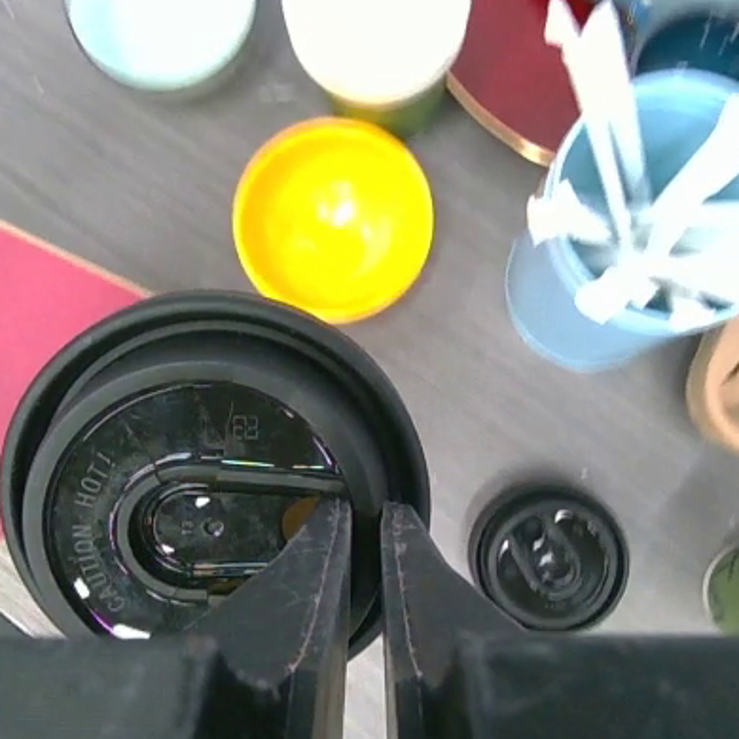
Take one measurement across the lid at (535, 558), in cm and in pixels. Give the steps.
Actual size ≈ 8.8 cm
Edge pixels: (470, 558), (628, 558)
Apparent size = 628 - 470 = 158 px
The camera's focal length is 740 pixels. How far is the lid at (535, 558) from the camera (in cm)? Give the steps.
Distance from the camera = focal length × actual size / apparent size = 740 × 8.8 / 158 = 41.2 cm
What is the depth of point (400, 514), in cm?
12.9
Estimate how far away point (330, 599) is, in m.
0.096
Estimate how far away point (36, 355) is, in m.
0.253
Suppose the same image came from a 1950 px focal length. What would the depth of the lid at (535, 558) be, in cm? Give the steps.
Distance from the camera = focal length × actual size / apparent size = 1950 × 8.8 / 158 = 108.6 cm
